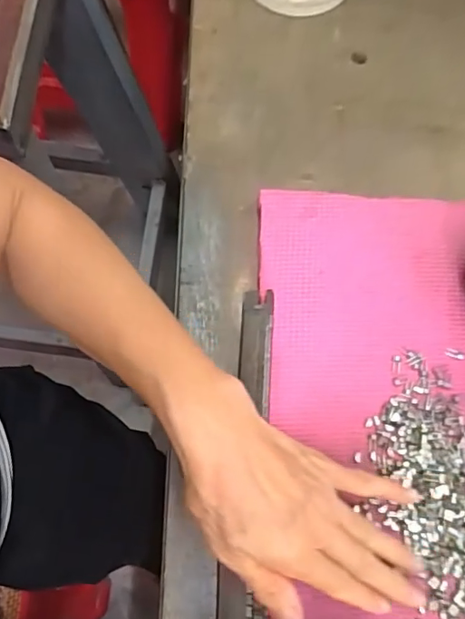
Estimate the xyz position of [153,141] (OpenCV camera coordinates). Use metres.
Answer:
(-0.146, -0.274, 0.942)

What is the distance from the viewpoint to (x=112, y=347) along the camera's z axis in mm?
295

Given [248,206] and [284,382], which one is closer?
[284,382]

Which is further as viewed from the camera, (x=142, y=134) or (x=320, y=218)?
(x=142, y=134)

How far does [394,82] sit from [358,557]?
37.8 centimetres

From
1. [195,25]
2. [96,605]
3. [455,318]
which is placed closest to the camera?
[455,318]

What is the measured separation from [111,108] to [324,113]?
0.535m

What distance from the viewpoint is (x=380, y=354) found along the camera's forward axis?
0.374 meters

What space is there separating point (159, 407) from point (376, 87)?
13.41 inches

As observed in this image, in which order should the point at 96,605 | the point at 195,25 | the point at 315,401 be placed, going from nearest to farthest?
the point at 315,401, the point at 195,25, the point at 96,605

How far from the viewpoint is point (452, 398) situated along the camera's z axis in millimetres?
368

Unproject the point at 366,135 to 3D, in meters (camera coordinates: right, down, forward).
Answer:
(0.101, -0.128, 0.452)

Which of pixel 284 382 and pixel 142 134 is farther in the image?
pixel 142 134

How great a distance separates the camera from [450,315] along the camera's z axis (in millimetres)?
394

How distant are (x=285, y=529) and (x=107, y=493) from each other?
304 millimetres

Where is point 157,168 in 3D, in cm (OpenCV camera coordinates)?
(-14.9, -24.6, 100.4)

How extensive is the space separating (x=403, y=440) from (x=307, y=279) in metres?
0.131

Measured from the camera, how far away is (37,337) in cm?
90.1

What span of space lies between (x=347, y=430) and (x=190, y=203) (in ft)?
0.690

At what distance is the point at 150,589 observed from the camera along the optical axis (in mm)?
888

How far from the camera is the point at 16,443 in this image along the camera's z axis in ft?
1.548

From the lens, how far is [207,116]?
0.442m

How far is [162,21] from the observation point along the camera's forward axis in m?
1.213
